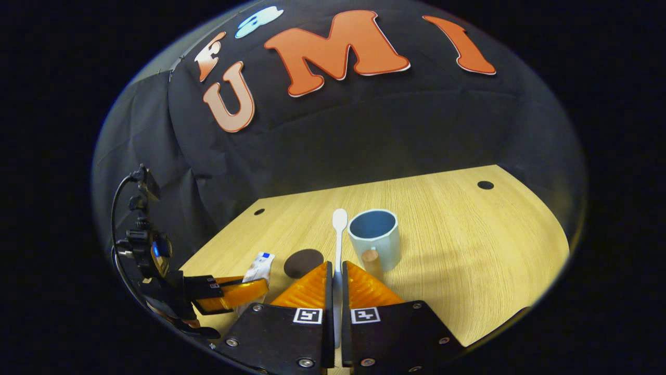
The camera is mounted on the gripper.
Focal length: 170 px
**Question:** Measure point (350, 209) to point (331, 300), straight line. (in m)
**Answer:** It's about 0.41 metres.

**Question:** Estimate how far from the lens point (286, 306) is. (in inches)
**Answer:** It's 3 inches away.

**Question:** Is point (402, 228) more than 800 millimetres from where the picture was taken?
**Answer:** nope

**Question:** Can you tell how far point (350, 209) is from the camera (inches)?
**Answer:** About 19 inches.

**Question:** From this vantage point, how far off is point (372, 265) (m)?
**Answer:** 0.19 metres.

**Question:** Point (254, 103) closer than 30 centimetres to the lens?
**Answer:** nope

